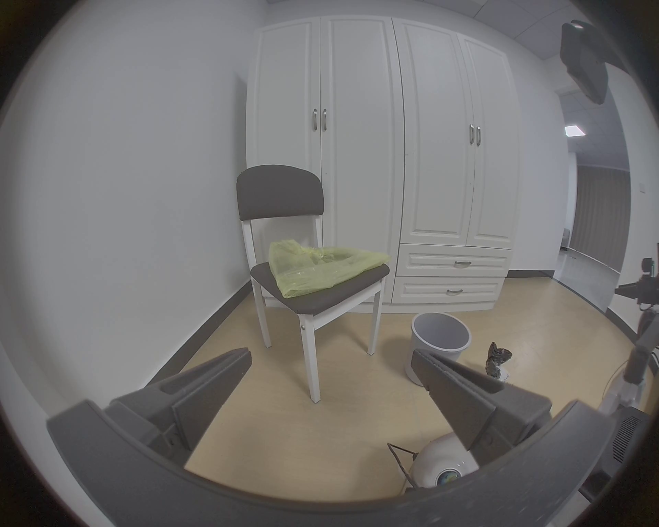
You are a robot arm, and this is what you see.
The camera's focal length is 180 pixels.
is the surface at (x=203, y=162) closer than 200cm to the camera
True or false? True.
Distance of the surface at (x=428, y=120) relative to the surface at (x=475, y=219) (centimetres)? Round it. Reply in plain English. The surface at (x=428, y=120) lies at a distance from the surface at (x=475, y=219) of about 57cm.
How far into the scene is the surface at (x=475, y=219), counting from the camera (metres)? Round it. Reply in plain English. Measured from the camera, the surface at (x=475, y=219) is 0.78m away.
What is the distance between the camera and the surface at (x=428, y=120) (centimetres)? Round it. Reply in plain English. The surface at (x=428, y=120) sits 64cm from the camera.
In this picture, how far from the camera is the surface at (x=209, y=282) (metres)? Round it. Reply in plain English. The estimated depth of the surface at (x=209, y=282) from the camera is 0.88m.
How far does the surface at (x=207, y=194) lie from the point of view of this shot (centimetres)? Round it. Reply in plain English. The surface at (x=207, y=194) lies at roughly 82cm from the camera.
